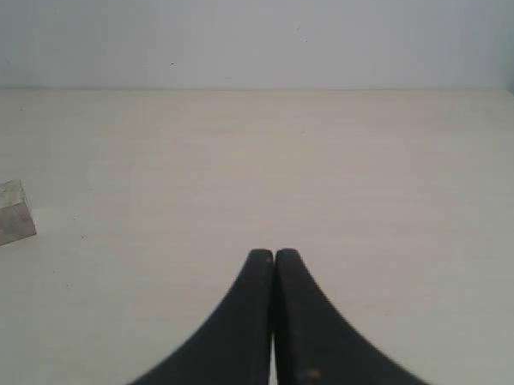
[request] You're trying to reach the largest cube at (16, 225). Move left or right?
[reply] left
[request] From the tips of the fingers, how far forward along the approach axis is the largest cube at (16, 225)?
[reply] 0.240 m
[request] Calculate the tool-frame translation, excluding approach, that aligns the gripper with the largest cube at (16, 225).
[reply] left 0.225 m; down 0.115 m
